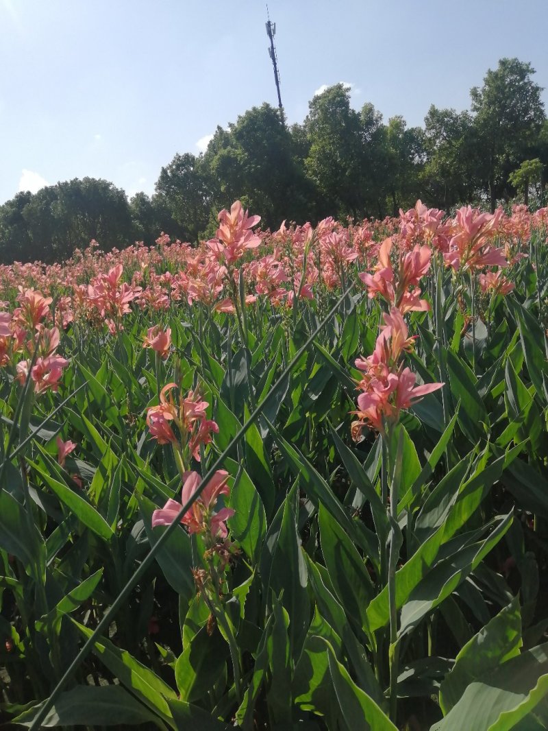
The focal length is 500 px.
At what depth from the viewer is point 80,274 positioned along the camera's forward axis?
29.5 ft

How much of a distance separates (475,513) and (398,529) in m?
0.53

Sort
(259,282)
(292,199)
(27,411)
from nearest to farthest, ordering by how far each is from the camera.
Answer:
1. (27,411)
2. (259,282)
3. (292,199)

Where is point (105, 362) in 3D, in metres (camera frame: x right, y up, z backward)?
(-0.78, 0.01, -2.31)

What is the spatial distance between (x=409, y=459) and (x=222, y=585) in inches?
22.1

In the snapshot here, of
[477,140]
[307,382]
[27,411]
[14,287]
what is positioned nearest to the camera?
[27,411]

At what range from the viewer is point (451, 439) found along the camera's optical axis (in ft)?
5.22

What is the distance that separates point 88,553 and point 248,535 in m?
0.49

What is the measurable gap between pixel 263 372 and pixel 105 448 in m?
0.72

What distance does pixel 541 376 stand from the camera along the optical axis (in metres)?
1.60

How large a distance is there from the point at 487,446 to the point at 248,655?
0.76m

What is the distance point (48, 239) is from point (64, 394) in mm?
38657

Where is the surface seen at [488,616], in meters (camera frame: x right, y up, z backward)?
(0.49, -0.58, -1.15)

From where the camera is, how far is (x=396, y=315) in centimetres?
88

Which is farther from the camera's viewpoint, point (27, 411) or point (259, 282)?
point (259, 282)

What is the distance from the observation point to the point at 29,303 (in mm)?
1429

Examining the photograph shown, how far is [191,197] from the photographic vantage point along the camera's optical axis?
37844mm

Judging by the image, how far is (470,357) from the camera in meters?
2.07

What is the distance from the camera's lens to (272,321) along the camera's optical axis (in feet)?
11.4

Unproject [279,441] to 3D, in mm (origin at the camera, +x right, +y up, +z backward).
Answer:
(13, -190, -1239)

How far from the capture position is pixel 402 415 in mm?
1662

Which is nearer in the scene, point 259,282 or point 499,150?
point 259,282

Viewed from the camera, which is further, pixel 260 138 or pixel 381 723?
pixel 260 138
